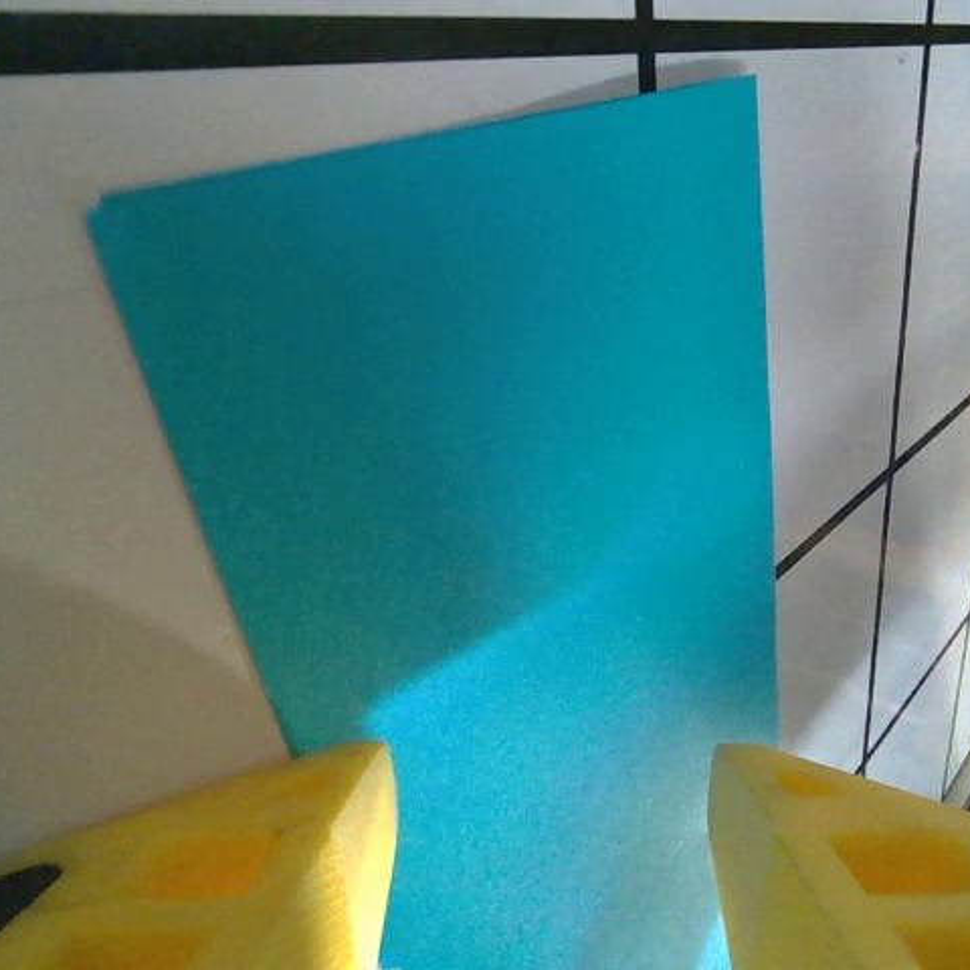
Projected onto the approach axis, the distance from the fingertips to the teal paper sheet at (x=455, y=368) comes to 1.9 centimeters.
The lateral shift required before the jaws line up with the teal paper sheet is 1.1 centimeters left.
Aligning the fingers with the teal paper sheet, as seen in the wrist camera, takes a vertical move of 4.4 centimeters up.
